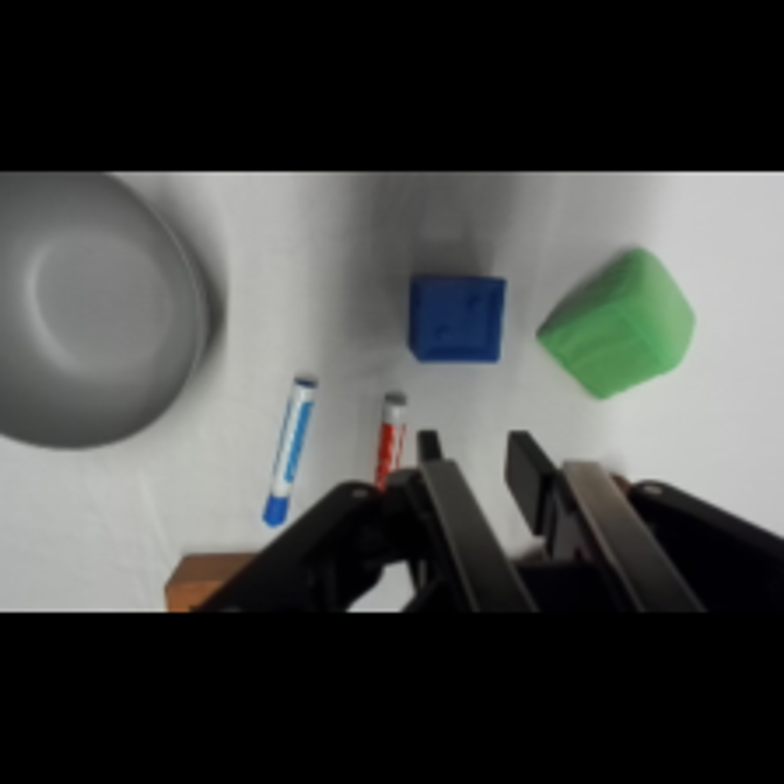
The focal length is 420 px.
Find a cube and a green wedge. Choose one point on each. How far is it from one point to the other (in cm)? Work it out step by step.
Cube: pixel (456, 320), depth ≈ 28.4 cm
Green wedge: pixel (617, 323), depth ≈ 30.5 cm
Gap across the image ≈ 11.9 cm
Depth gap = 30.5 - 28.4 = 2.1 cm
Straight-line distance = √(gap across the image² + depth gap²) = √(11.9² + 2.1²) = 12.1 cm
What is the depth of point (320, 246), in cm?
31.2
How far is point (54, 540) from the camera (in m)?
0.357
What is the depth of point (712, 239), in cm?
33.2
